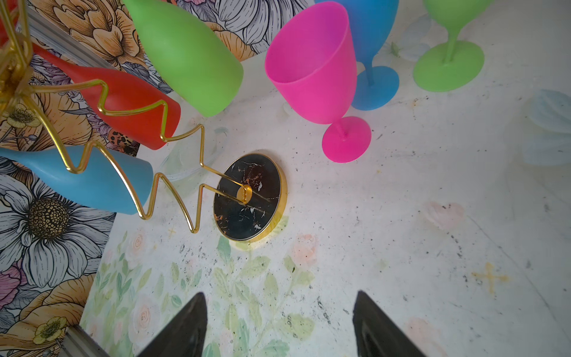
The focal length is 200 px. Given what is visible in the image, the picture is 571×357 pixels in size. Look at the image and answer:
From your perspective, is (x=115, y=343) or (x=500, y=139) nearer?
(x=500, y=139)

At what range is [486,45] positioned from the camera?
0.257 m

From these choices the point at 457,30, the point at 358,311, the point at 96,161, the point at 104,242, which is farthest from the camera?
the point at 104,242

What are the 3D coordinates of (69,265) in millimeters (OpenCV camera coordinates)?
(-616, 208, 583)

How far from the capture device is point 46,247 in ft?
1.786

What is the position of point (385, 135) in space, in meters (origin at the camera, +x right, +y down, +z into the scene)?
(0.152, -0.072, 0.288)

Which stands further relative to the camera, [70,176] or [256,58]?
[256,58]

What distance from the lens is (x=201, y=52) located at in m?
0.209

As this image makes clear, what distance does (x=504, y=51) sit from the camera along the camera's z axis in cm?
24.6

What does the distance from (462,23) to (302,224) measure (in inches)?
11.08

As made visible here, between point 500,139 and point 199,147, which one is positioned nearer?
point 500,139

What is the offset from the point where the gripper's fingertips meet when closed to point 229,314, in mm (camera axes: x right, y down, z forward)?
(-82, 143, 236)

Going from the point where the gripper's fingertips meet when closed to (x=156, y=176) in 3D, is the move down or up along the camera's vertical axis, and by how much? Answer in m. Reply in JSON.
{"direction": "up", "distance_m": 0.063}

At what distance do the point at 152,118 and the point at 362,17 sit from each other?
10.95 inches

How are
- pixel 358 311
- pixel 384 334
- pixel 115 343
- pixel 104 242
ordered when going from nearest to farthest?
pixel 384 334 < pixel 358 311 < pixel 115 343 < pixel 104 242

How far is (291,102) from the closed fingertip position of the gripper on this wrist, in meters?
0.175

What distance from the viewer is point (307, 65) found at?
236 millimetres

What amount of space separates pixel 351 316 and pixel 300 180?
0.192 m

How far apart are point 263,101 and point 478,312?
447 millimetres

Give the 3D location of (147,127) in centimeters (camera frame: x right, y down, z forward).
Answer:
(-18.5, -8.0, 28.0)

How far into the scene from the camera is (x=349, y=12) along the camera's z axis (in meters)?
0.188

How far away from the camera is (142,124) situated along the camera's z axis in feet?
0.899

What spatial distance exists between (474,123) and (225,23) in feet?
1.698

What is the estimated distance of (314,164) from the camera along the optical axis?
0.331 metres

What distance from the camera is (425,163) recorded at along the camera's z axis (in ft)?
0.829

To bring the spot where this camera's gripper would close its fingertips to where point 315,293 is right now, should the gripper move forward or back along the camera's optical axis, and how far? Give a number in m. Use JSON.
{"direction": "forward", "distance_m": 0.179}

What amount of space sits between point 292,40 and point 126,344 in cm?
62.3
